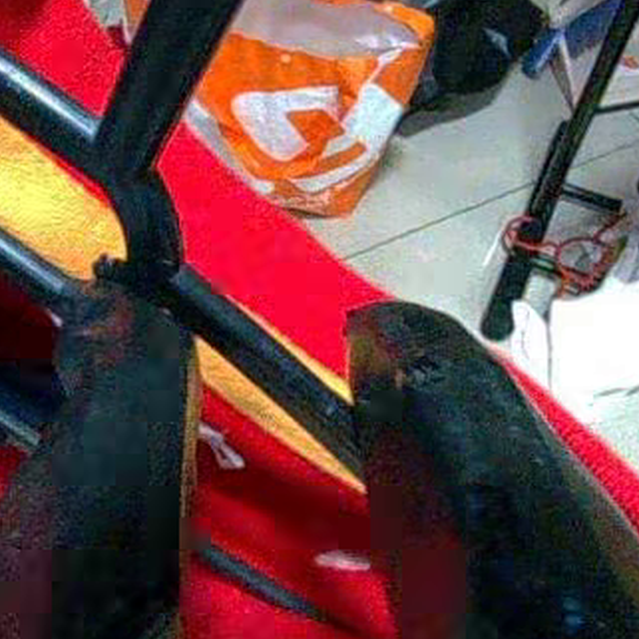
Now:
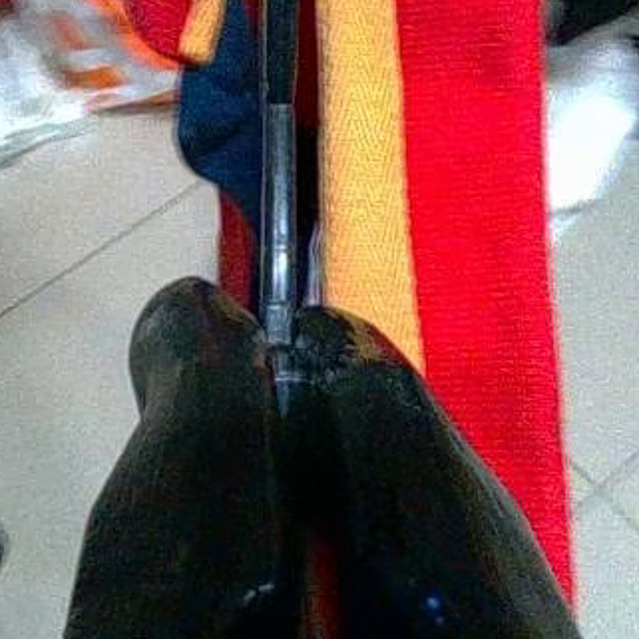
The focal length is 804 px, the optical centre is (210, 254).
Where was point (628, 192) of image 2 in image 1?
out of view
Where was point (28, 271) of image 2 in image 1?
hidden
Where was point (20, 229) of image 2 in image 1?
hidden
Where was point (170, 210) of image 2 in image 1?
hidden
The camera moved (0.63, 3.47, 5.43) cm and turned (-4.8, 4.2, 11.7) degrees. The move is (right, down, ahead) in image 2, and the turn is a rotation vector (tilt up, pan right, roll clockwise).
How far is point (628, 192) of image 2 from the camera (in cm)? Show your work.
In image 1: out of view, so can't triangulate
Estimated depth: about 87.9 cm
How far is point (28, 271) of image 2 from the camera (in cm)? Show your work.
In image 1: hidden, so can't triangulate
Estimated depth: about 92.3 cm
